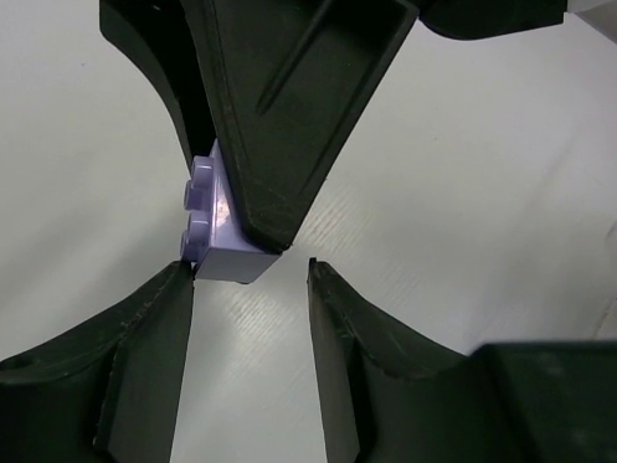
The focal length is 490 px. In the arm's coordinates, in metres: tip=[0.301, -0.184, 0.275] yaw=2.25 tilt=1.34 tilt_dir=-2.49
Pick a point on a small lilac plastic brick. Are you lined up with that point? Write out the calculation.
Small lilac plastic brick: at (214, 242)
Where the gripper would land, going straight down: (248, 272)
Error right in the picture ≈ -0.011 m
Error up in the picture ≈ -0.003 m
Picture right, in the arm's axes = (cos(yaw), sin(yaw)) = (cos(2.25), sin(2.25)) = (-0.628, 0.778)
Picture up, in the arm's axes = (-sin(yaw), cos(yaw)) = (-0.778, -0.628)
Move = error right · picture right + error up · picture up = -0.011 · (-0.628, 0.778) + (-0.003) · (-0.778, -0.628) = (0.009, -0.007) m
Target = tip + move = (0.301, -0.184) + (0.009, -0.007) = (0.310, -0.191) m
Length of the move = √(0.009² + (-0.007)²) = 0.011 m
Lined up (within 0.02 m)? 0.011 < 0.02, so yes
